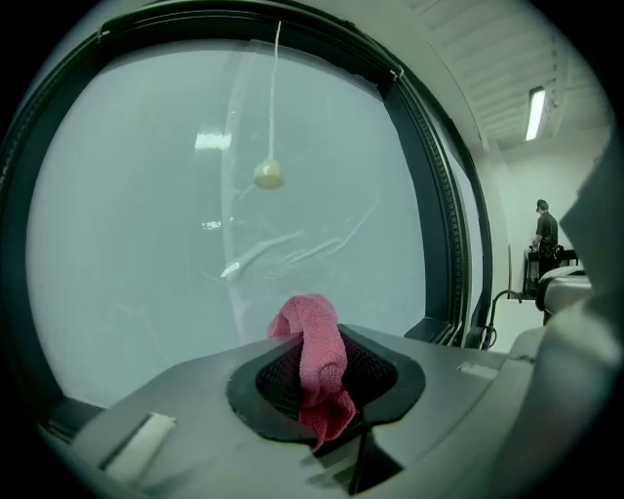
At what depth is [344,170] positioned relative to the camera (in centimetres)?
19.2

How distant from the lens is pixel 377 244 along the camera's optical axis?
0.22m

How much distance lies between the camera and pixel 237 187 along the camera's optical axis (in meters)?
0.13

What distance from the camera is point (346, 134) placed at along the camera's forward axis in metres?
0.20

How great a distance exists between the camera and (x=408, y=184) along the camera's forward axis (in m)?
0.28

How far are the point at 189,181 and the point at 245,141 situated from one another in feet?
0.24

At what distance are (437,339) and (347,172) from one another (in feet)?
1.21

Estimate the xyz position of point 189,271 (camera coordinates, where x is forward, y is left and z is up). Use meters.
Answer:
(0.113, 0.115, -0.019)

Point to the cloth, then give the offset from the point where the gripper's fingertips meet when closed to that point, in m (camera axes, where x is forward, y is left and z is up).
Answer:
(319, 344), offset (-0.025, 0.004, -0.007)

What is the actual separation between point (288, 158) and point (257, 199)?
0.210 ft

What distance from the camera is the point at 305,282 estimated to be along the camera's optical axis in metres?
0.16

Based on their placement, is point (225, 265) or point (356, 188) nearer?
point (225, 265)

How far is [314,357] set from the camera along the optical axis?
0.08m

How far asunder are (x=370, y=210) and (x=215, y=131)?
0.751 feet

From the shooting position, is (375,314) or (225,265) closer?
(225,265)

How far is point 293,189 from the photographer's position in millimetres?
159

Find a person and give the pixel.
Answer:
(546, 233)

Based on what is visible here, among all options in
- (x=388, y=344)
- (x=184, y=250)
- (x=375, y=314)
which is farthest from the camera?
(x=375, y=314)

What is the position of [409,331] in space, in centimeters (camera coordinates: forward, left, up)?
(26.1, -20.9, -17.6)
